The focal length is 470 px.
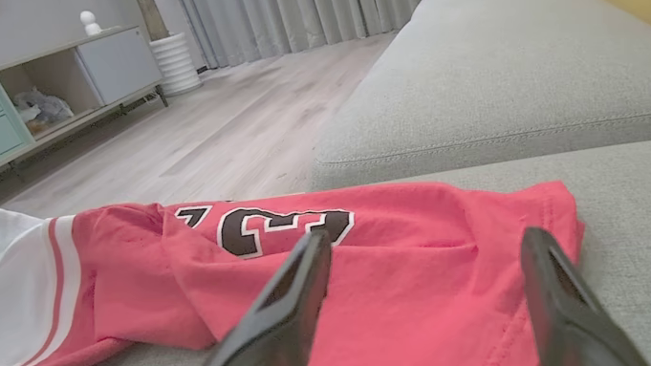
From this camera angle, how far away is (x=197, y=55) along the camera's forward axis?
4037 mm

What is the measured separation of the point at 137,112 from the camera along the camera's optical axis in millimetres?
3211

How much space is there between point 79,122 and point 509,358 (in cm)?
269.0

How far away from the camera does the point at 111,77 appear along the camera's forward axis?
271.1 centimetres

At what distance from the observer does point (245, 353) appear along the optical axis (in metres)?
0.079

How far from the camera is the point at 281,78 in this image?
292.4 cm

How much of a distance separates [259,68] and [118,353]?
3.369 metres

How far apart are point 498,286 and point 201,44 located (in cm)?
405.7

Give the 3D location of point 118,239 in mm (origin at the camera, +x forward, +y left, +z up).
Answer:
(289, 114, -32)

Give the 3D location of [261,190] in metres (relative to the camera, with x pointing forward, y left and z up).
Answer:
(1.473, 0.185, -0.024)

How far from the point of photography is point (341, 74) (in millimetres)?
2634

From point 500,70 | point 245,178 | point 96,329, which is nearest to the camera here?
point 96,329

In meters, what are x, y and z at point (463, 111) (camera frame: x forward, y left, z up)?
(0.568, -0.169, 0.089)

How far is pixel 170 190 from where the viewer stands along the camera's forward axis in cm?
171.3

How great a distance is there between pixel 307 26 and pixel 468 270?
11.979 ft

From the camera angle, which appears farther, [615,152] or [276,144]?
[276,144]

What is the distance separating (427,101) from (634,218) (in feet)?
1.283

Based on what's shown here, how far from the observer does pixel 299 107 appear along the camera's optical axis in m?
2.227

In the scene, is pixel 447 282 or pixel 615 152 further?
pixel 615 152

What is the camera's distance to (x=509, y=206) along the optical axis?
0.836 ft

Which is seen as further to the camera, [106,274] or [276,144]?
[276,144]

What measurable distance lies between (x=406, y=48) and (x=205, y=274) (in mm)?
825

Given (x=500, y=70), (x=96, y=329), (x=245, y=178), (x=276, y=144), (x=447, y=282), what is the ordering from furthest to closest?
1. (x=276, y=144)
2. (x=245, y=178)
3. (x=500, y=70)
4. (x=96, y=329)
5. (x=447, y=282)
